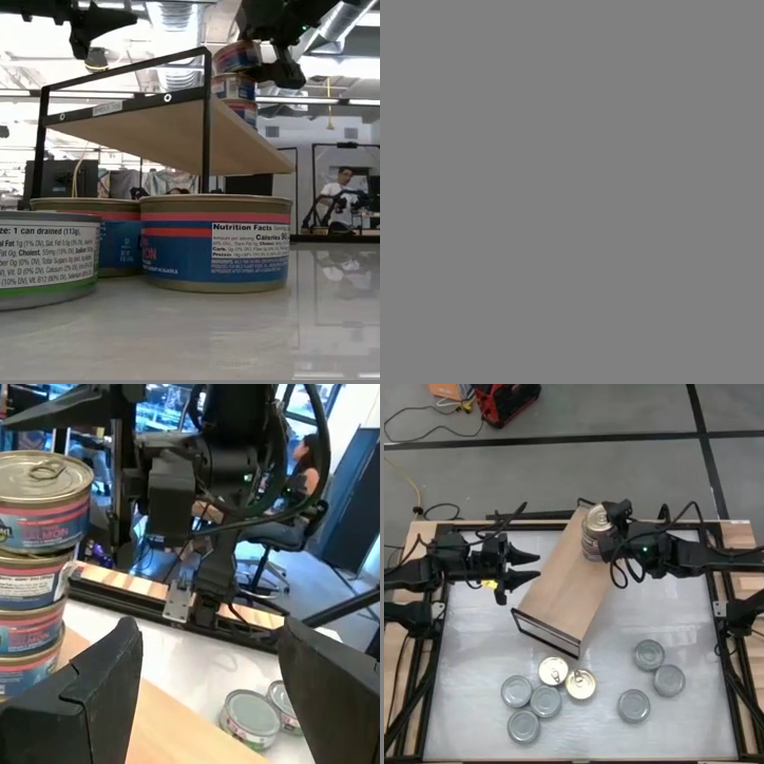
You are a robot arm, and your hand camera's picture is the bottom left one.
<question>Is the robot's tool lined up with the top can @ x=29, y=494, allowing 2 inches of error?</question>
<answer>No.</answer>
